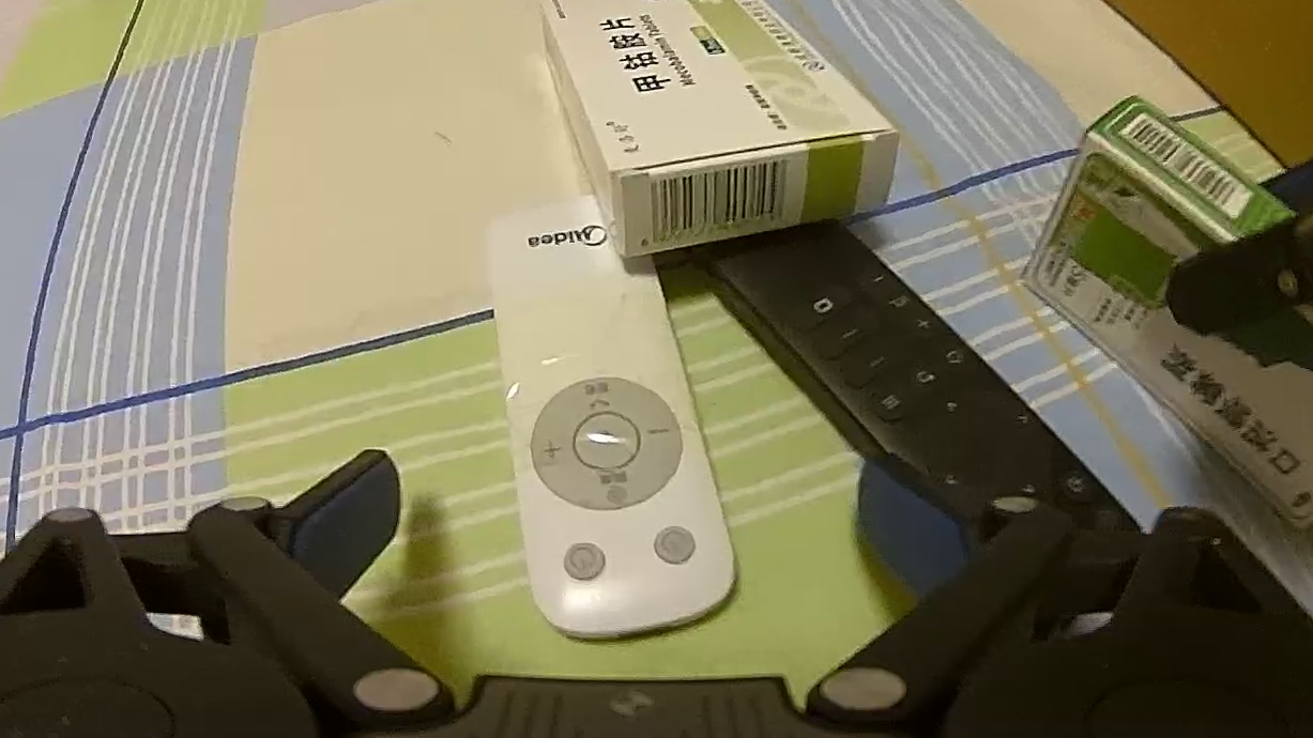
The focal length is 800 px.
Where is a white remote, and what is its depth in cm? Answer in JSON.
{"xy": [623, 523], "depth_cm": 15.3}
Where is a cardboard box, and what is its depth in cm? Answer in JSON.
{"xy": [712, 123], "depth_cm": 18.8}
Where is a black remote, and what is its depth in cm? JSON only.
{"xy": [849, 331], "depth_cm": 18.3}
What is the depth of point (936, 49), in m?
0.280
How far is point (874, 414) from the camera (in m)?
0.168
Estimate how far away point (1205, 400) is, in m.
0.166
